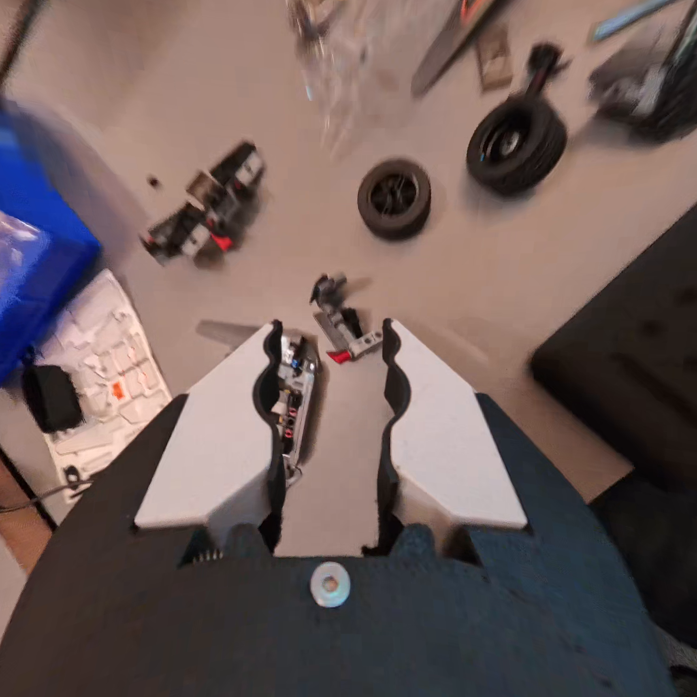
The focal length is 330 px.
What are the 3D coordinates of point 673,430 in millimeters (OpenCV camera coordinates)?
(159, 41, 168)

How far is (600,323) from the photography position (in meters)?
0.18

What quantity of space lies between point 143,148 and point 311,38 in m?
0.15

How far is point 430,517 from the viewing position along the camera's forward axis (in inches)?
2.54

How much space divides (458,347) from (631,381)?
8.5 cm

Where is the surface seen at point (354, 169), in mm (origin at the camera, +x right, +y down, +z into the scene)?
(4, -120, 224)

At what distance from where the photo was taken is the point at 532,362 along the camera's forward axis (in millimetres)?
192

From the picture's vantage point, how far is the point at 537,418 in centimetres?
19.9

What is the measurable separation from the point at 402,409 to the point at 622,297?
15.7 centimetres

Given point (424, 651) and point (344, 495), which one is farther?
point (344, 495)

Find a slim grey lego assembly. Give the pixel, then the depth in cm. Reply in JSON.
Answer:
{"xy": [296, 393], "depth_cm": 21.8}

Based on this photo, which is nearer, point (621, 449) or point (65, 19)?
point (621, 449)

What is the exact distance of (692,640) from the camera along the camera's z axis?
0.27 metres

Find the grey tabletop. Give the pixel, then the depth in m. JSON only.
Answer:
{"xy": [205, 74], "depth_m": 0.251}

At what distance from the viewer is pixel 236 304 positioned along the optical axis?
0.804 feet

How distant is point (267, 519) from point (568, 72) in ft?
1.11

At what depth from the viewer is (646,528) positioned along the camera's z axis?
25.9cm

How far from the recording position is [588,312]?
182 millimetres

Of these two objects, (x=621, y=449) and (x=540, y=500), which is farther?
(x=621, y=449)
